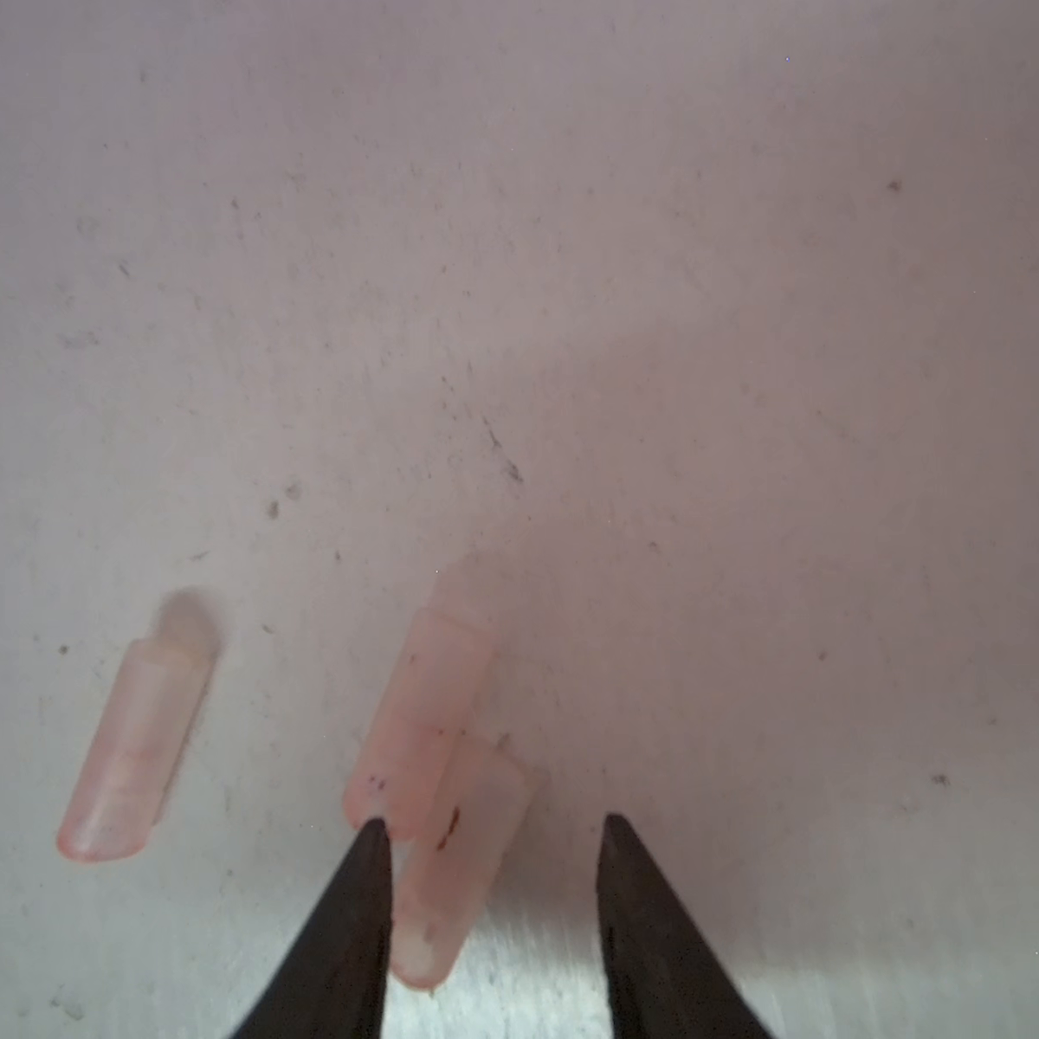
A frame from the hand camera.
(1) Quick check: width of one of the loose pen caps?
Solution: 19 mm
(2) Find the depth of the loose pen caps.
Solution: 118 mm
